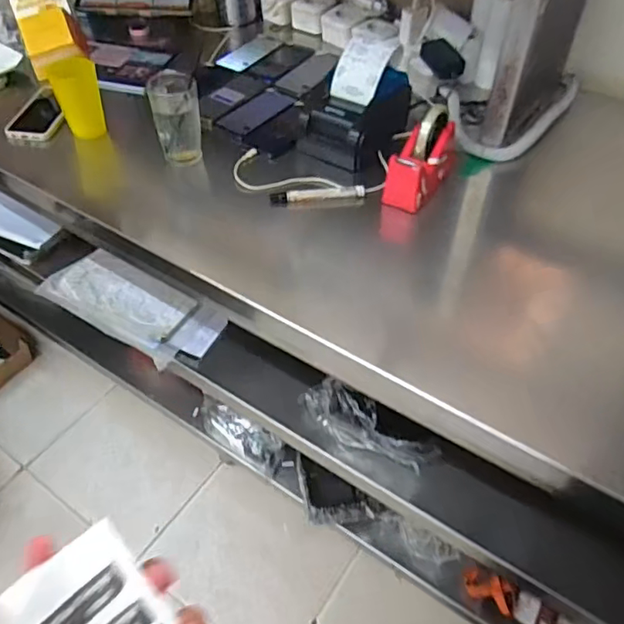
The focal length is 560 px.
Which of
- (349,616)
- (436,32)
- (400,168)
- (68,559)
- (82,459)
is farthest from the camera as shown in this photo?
(82,459)

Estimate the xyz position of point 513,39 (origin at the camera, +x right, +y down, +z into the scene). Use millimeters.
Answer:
(285, -385, 786)

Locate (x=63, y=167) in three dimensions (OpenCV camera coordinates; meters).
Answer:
(-0.523, -0.303, 1.172)

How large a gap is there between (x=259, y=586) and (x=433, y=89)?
3.488 feet

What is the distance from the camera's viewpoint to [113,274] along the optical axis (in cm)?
116.1

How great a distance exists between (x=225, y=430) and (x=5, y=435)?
2.093ft

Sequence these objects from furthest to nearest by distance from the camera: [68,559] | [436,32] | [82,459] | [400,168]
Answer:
[82,459] > [436,32] > [400,168] > [68,559]

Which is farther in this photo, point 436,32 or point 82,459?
point 82,459

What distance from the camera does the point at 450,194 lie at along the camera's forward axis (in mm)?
999

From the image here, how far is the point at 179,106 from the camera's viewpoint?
0.87 metres

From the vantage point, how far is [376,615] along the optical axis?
1159 mm

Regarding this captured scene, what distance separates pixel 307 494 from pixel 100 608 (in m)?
0.82

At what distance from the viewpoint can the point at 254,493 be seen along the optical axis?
1305 mm

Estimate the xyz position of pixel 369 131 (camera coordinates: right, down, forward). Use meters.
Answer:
(0.092, -0.287, 0.886)

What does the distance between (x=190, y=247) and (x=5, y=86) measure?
0.52 m

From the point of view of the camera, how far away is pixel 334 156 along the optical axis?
2.922 feet

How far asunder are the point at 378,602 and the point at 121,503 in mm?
620

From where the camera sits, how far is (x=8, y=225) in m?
1.22

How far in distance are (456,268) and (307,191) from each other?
42.0cm

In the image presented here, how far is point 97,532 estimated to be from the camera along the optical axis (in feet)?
0.88

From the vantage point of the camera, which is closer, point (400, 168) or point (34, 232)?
point (400, 168)

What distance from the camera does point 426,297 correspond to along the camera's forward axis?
1.20 meters
